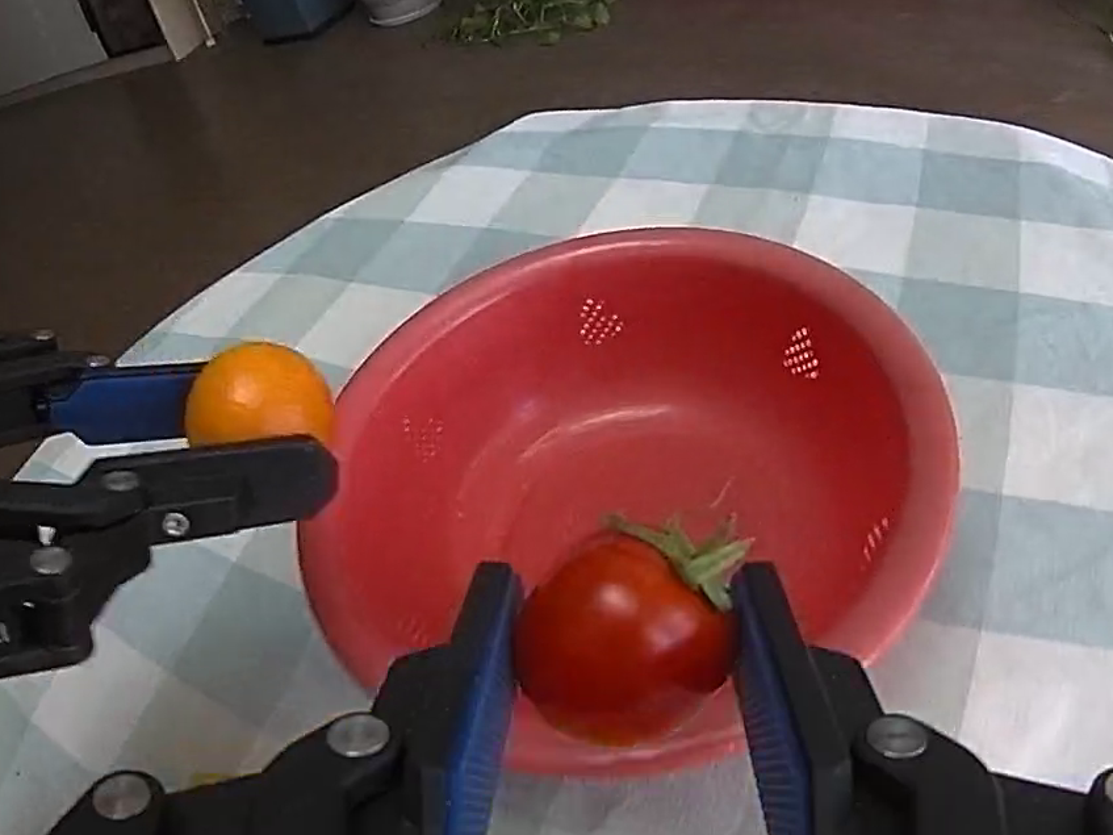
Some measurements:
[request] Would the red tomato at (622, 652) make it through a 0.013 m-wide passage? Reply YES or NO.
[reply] NO
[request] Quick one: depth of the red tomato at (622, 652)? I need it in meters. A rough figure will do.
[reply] 0.10 m
